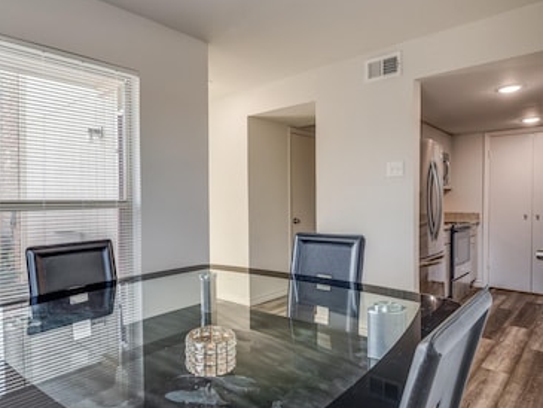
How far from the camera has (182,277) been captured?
2.24 meters

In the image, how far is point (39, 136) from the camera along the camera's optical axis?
198 centimetres

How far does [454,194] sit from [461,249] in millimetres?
1307

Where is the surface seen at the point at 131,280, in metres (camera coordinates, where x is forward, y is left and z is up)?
(2.05, 0.81, -0.43)

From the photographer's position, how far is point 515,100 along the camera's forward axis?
3.81m

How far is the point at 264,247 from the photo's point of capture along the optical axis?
172 inches

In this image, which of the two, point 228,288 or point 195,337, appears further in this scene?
point 228,288

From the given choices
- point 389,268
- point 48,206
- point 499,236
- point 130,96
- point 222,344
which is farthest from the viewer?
point 499,236

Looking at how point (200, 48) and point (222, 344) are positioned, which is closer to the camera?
point (222, 344)

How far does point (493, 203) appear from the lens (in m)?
5.28

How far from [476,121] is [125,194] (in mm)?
4251

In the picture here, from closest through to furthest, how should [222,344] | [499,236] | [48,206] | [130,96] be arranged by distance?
[222,344] < [48,206] < [130,96] < [499,236]

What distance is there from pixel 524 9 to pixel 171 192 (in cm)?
265

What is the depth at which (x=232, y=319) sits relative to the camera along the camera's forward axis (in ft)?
5.13

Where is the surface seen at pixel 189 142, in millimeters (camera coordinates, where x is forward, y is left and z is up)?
(2792, 648, 481)

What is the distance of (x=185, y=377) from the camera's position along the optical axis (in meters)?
1.01

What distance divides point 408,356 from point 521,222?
193 inches

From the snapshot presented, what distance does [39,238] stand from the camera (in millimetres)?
2002

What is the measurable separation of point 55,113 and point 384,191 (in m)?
2.46

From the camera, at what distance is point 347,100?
333cm

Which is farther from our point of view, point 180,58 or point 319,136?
point 319,136

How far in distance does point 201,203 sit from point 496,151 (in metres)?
4.33

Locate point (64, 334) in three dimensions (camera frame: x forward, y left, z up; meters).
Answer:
(1.29, 0.76, -0.47)
